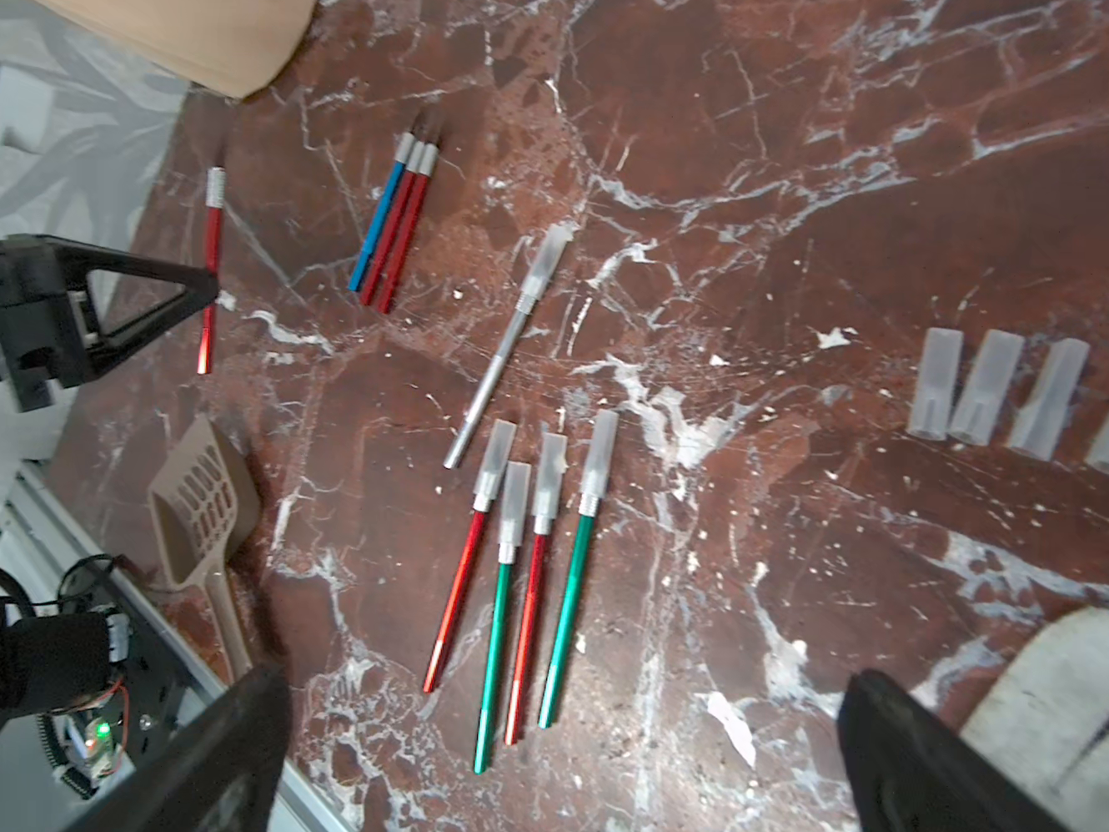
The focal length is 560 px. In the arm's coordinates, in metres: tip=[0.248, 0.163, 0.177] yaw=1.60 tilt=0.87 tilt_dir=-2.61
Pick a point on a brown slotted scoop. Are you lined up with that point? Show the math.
Brown slotted scoop: pixel (203, 493)
Spot straight below the gripper: (762, 601)
Error right in the picture ~ -0.410 m
Error up in the picture ~ 0.052 m
Picture right, in the arm's axes = (cos(yaw), sin(yaw)) = (cos(1.60), sin(1.60)) = (-0.029, 1.000)
Picture up, in the arm's axes = (-sin(yaw), cos(yaw)) = (-1.000, -0.029)
Move = error right * picture right + error up * picture up = -0.410 * (-0.029, 1.000) + 0.052 * (-1.000, -0.029) = (-0.040, -0.412) m
Goal = tip + move = (0.248, 0.163) + (-0.040, -0.412) = (0.208, -0.249) m
Length of the move = sqrt((-0.040)**2 + (-0.412)**2) = 0.414 m
Lined up (within 0.02 m)? 0.414 >= 0.02, so no
